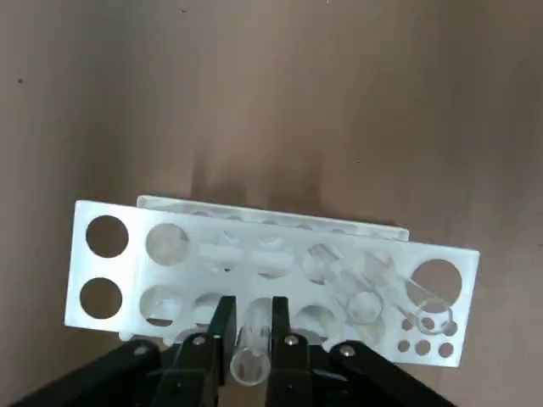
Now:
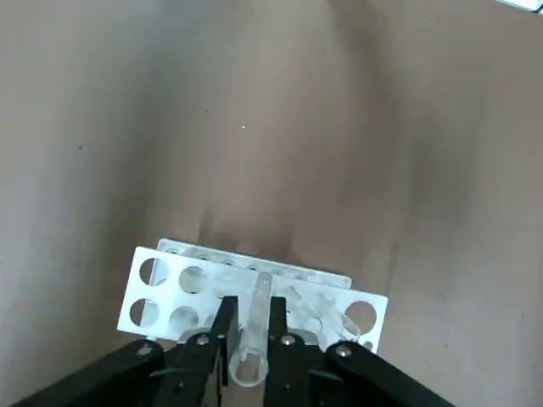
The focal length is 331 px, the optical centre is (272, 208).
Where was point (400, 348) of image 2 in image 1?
[481, 320]
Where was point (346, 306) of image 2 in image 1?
[412, 268]
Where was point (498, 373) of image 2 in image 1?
out of view
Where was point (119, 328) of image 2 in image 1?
[67, 323]
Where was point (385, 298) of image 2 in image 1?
[474, 253]
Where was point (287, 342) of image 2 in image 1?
on the gripper
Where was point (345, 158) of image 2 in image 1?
[388, 61]
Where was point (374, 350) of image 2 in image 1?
[460, 333]
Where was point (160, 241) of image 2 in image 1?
[140, 198]
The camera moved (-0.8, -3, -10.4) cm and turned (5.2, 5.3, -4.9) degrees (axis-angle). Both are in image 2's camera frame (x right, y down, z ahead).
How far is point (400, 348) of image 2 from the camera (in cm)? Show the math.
In image 1: (481, 320)
Lens distortion: small
Corrected for the turn = (481, 320) rotated by (-5.2, -5.3, 4.9) degrees = (436, 364)
Parallax in x = 436 − 400 = 36 px
Pixels from centre = 436 − 272 = 164 px
Depth = (focal length × move right − pixels from centre × move ahead) ÷ parallax = (331 × (-0.8) − 164 × (-10.4)) ÷ 36 = (-264.8 − (-1705.6)) ÷ 36 = 1440.8 ÷ 36 = 40.0 cm
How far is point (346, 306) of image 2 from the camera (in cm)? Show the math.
In image 1: (412, 268)
Lens distortion: small
Corrected for the turn = (412, 268) rotated by (-5.2, -5.3, 4.9) degrees = (373, 307)
Parallax in x = 373 − 346 = 27 px
Pixels from centre = 373 − 272 = 101 px
Depth = (focal length × move right − pixels from centre × move ahead) ÷ parallax = (331 × (-0.8) − 101 × (-10.4)) ÷ 27 = (-264.8 − (-1050.4)) ÷ 27 = 785.6 ÷ 27 = 29.1 cm
